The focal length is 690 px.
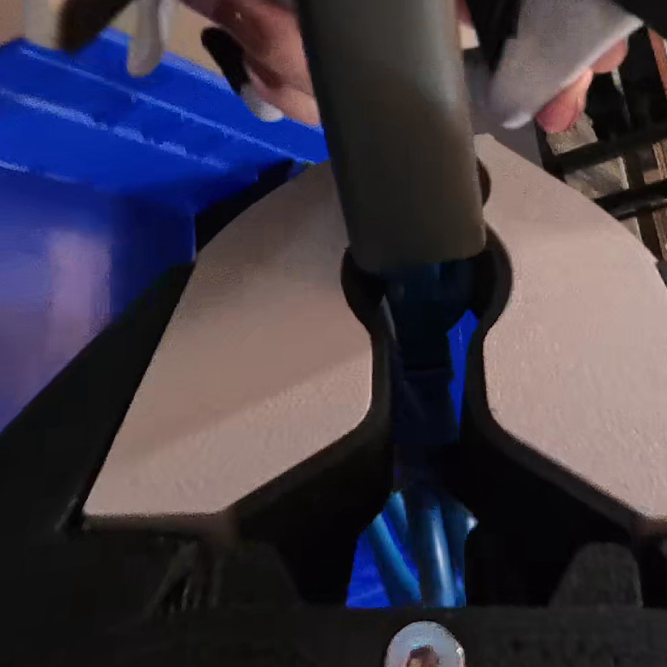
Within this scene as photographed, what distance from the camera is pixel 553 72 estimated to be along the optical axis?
0.459 feet

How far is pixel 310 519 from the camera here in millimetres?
76

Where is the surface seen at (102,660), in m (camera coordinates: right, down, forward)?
(-0.016, 0.022, 0.059)

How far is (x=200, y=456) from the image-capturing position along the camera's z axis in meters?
0.076

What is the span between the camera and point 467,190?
81 millimetres

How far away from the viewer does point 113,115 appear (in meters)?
0.284

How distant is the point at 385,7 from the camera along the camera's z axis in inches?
2.63

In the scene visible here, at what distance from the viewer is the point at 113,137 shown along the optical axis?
0.985 ft

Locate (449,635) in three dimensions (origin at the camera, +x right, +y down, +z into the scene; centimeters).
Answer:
(0.9, 2.2, 5.7)

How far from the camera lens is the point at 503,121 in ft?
0.515

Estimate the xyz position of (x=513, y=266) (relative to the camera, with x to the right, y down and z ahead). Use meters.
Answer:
(0.025, -0.010, 0.092)

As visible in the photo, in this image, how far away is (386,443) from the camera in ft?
0.263
